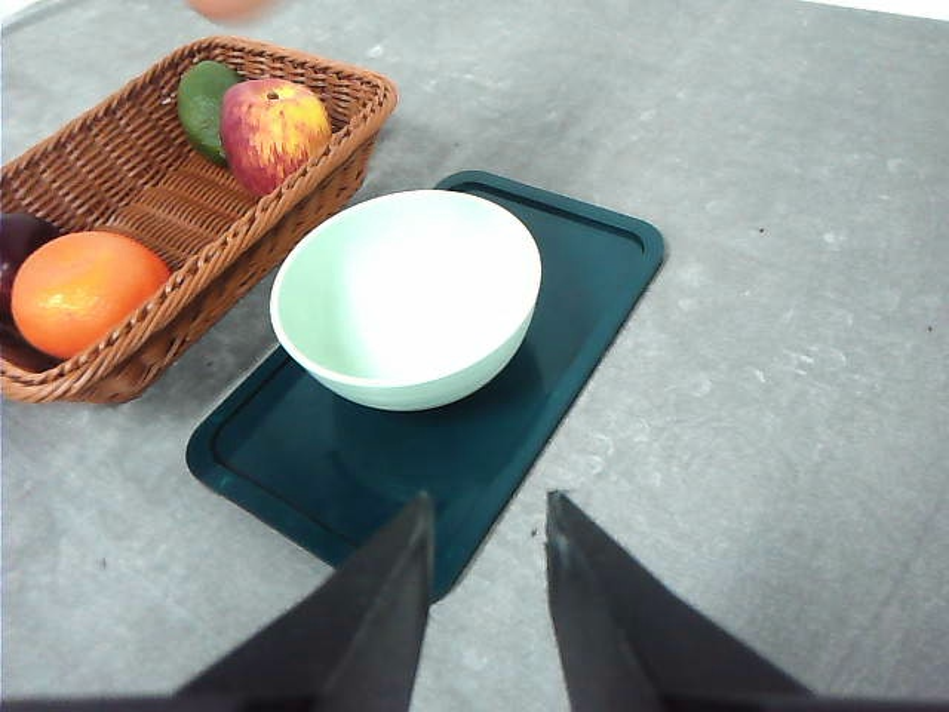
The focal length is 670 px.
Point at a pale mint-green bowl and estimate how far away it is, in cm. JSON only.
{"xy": [404, 303], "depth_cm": 37.1}
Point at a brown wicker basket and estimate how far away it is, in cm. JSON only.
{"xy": [120, 169], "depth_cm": 47.3}
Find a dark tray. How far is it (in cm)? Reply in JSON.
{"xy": [321, 466], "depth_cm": 33.9}
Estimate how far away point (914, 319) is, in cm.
36.2
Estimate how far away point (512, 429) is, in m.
0.341
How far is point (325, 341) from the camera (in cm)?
33.7
